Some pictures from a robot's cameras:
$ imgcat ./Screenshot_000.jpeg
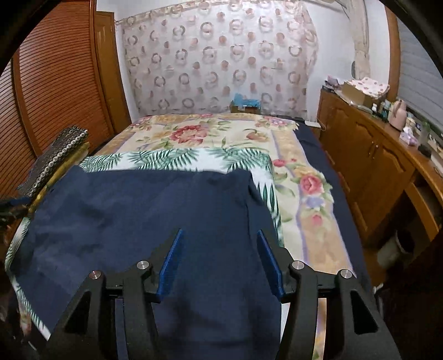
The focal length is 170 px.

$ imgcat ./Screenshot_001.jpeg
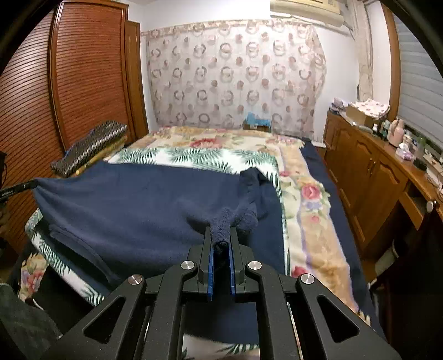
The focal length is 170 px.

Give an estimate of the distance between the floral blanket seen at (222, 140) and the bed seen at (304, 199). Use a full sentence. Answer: In the real scene, the floral blanket seen at (222, 140) and the bed seen at (304, 199) are separated by 810 mm, point to point.
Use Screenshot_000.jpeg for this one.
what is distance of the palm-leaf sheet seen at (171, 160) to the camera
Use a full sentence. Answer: The depth of the palm-leaf sheet seen at (171, 160) is 354 mm.
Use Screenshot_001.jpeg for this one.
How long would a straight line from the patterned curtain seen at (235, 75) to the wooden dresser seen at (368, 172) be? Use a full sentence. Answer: distance from the patterned curtain seen at (235, 75) to the wooden dresser seen at (368, 172) is roughly 1724 mm
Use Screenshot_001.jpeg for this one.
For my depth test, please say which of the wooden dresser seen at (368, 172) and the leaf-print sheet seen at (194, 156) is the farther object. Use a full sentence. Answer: Of the wooden dresser seen at (368, 172) and the leaf-print sheet seen at (194, 156), the one with the larger depth is the wooden dresser.
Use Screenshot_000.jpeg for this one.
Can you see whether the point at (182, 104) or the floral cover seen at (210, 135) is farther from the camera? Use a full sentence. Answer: Of the point at (182, 104) and the floral cover seen at (210, 135), the one with the larger depth is the point at (182, 104).
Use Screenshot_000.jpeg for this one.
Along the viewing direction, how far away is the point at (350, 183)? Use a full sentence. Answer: The point at (350, 183) has a depth from the camera of 1116 mm.
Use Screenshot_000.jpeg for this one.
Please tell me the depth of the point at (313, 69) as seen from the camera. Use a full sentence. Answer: The camera is separated from the point at (313, 69) by 1362 mm.
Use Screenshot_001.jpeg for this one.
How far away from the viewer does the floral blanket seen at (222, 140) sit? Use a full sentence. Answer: The photo places the floral blanket seen at (222, 140) at a depth of 1292 mm.
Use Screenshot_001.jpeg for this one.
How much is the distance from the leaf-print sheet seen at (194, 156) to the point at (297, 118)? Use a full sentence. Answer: The segment joining the leaf-print sheet seen at (194, 156) and the point at (297, 118) has a length of 1853 mm.
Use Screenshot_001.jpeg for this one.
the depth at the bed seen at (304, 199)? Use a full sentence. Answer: The photo places the bed seen at (304, 199) at a depth of 707 mm.
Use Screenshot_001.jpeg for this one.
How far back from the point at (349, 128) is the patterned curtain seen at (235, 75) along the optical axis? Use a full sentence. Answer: Taking the point at (349, 128) as the reference, the patterned curtain seen at (235, 75) is farther away by 490 mm.
